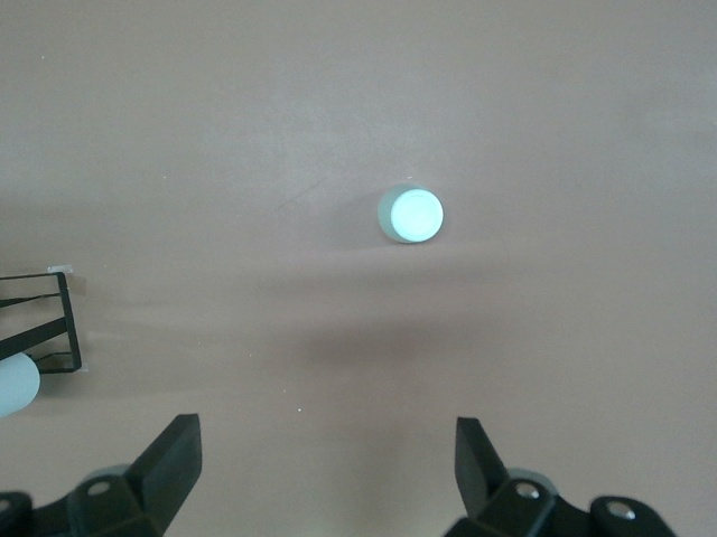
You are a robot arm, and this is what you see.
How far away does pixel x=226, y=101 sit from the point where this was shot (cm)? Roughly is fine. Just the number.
52
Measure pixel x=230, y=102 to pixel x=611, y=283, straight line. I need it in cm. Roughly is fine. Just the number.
54
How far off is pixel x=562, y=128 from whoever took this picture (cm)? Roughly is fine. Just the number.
53
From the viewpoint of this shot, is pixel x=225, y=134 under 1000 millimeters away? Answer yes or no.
Yes.
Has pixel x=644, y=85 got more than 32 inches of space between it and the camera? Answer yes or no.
No.
